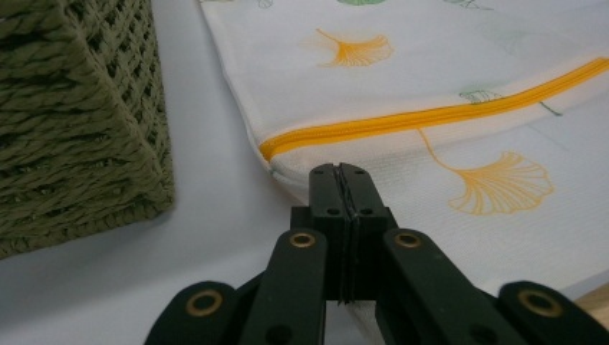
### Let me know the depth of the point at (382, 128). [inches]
The photo places the point at (382, 128) at a depth of 6.0 inches.

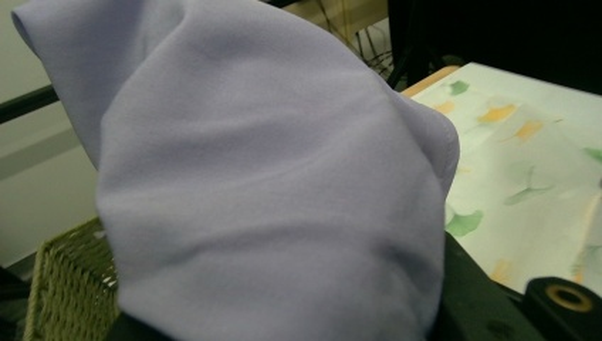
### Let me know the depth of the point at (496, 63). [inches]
The photo places the point at (496, 63) at a depth of 42.2 inches.

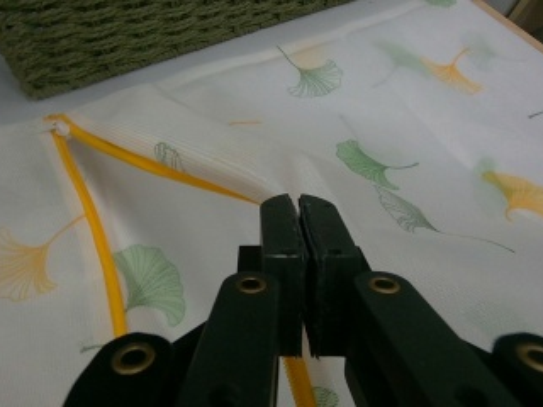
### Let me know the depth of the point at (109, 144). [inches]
The photo places the point at (109, 144) at a depth of 8.9 inches.

